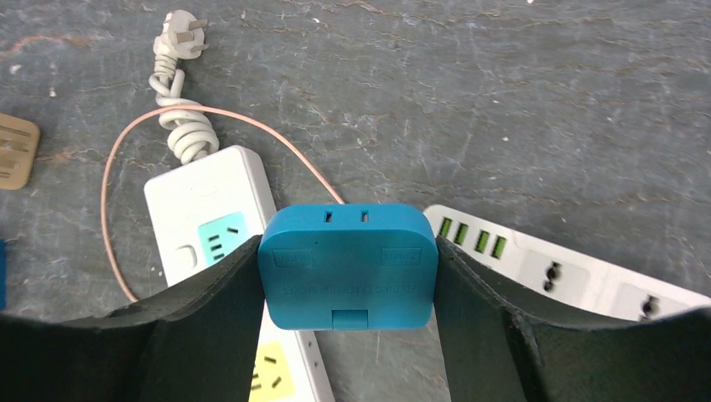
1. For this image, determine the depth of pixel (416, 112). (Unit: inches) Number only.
9.8
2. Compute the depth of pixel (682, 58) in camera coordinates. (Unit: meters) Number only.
0.223
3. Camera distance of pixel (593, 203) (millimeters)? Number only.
224
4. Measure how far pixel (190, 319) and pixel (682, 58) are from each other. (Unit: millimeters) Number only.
303
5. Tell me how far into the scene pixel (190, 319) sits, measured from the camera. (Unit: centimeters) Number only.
7.5
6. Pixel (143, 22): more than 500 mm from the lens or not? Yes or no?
no
